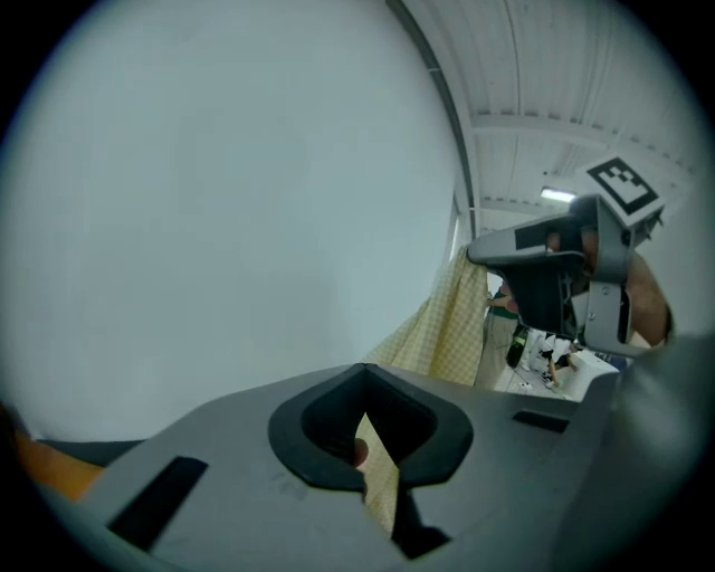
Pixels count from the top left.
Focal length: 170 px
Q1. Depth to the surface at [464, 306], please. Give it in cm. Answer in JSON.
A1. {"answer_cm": 15.2}

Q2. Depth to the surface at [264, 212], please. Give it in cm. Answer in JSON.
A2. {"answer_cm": 29.3}

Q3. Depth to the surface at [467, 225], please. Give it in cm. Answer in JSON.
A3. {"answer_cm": 325.8}

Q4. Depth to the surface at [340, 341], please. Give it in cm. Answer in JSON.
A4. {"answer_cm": 57.6}

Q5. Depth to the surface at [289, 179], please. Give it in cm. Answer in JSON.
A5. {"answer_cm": 31.2}

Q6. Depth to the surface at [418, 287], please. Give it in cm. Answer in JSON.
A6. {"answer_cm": 114.4}

